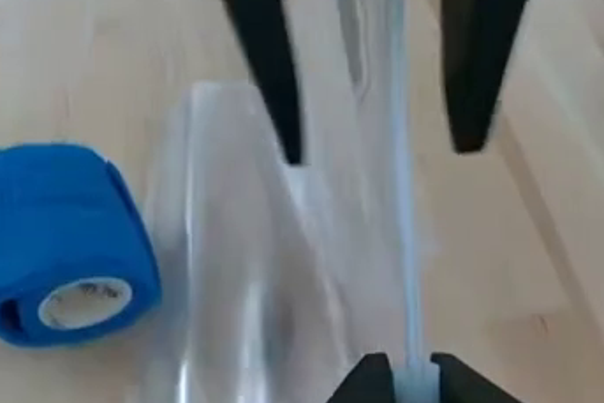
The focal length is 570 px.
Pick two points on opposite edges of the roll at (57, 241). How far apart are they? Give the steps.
Physical size: about 6.7 cm
Opposite edges: (43, 145), (73, 344)
Size in pixels = sqrt((73 - 43)^2 + (344 - 145)^2) = 201 px
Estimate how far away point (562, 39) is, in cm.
31.7
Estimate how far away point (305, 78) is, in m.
0.282
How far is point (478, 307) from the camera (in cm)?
23.3
